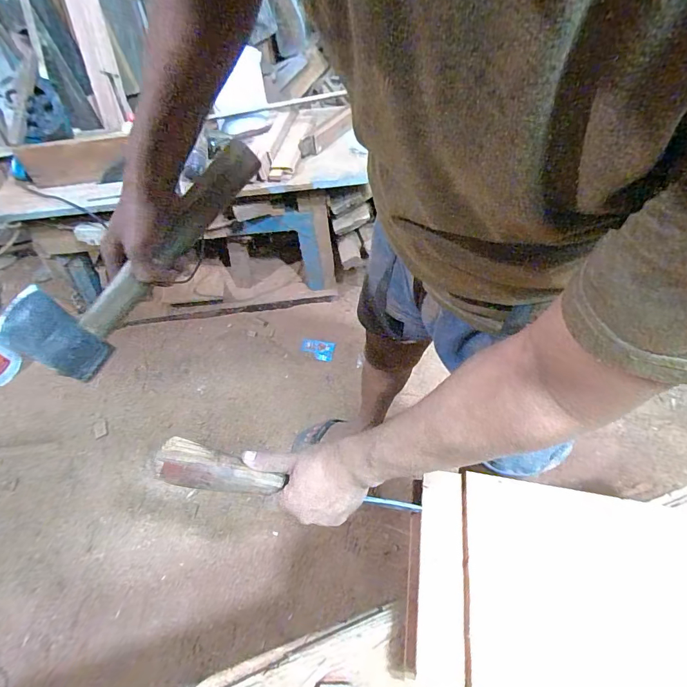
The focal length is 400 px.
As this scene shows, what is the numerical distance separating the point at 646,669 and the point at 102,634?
1141mm

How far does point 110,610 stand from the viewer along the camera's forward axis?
102.9 centimetres

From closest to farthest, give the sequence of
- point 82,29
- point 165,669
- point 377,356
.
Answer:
point 377,356
point 165,669
point 82,29

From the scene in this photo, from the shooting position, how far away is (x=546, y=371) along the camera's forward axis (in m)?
0.27

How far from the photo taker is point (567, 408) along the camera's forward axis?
0.847 ft

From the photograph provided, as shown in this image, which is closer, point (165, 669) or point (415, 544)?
point (415, 544)

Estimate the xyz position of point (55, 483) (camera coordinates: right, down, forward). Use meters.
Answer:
(-0.856, 0.414, 1.200)

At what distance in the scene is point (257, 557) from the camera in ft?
3.54

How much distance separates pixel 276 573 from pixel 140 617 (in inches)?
13.65

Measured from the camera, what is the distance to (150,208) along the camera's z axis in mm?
452

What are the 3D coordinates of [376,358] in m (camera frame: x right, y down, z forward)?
(0.066, 0.029, 0.808)

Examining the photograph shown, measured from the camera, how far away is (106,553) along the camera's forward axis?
1.09 m

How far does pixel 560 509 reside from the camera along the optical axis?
1.847 ft

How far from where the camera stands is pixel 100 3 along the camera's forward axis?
146.4 centimetres

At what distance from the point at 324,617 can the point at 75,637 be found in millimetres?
626

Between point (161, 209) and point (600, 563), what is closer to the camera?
point (161, 209)

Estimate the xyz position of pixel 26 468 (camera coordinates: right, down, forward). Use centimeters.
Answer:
(-96.8, 38.2, 123.4)

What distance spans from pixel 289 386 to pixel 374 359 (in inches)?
24.09

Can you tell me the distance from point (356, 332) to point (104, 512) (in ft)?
3.12

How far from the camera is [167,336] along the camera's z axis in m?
1.48

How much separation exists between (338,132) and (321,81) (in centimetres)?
64.7

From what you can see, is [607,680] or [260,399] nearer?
[607,680]

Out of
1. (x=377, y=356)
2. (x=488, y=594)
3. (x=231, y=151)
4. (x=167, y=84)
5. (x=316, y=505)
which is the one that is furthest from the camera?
(x=167, y=84)
